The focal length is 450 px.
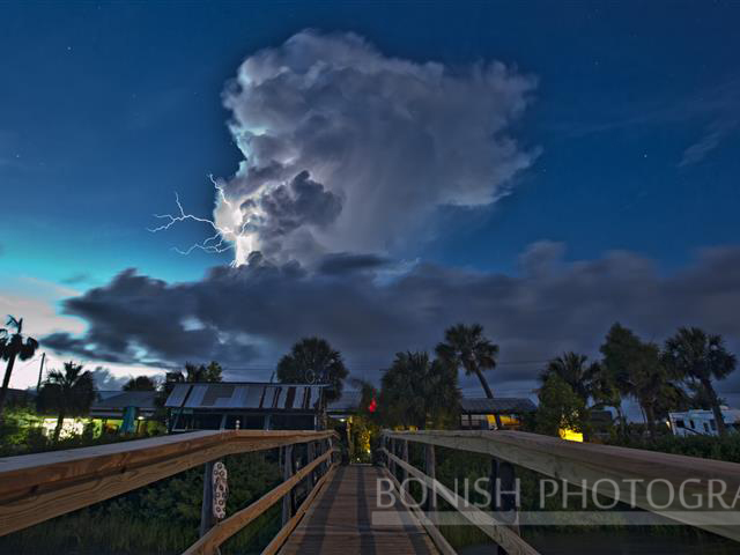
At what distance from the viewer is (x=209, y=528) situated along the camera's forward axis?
99.0 inches

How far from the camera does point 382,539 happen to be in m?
5.02

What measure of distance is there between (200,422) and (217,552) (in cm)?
2914

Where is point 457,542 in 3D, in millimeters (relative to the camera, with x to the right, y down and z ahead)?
(2803, 8457, 14279)

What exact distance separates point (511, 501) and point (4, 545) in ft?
53.8

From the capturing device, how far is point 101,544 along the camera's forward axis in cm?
1211

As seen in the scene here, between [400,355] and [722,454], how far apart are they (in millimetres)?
18244

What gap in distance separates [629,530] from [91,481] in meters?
22.6

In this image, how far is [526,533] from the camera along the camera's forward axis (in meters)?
16.9

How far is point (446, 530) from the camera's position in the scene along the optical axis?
14.4 metres

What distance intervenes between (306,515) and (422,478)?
7.02ft

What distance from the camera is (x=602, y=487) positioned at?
1.42m

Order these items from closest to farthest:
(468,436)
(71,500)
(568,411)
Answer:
(71,500) < (468,436) < (568,411)

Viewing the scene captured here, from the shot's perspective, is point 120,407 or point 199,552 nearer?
point 199,552

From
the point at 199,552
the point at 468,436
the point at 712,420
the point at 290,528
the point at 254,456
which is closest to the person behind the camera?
the point at 199,552

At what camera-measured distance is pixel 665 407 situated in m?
37.3

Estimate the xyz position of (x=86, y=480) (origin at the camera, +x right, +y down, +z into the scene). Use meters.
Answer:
(-0.82, 0.59, 1.37)

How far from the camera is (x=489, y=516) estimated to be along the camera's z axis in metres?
2.51

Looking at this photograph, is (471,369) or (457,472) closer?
(457,472)

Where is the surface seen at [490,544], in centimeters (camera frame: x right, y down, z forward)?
(404, 888, 1486)

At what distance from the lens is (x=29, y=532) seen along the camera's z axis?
13.2m

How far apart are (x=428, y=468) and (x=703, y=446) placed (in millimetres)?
16343

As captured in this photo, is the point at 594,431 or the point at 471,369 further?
the point at 471,369
